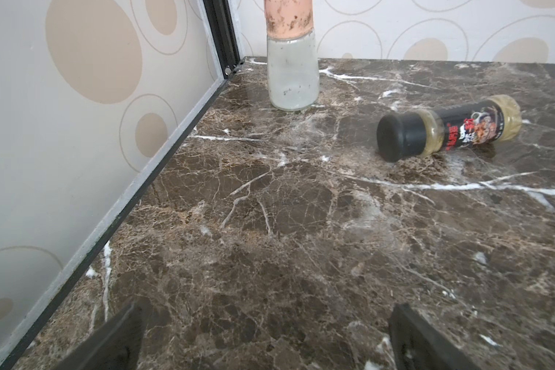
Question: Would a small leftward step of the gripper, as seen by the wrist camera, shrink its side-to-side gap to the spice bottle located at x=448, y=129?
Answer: no

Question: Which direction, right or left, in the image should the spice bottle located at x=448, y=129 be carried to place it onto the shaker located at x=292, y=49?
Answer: left

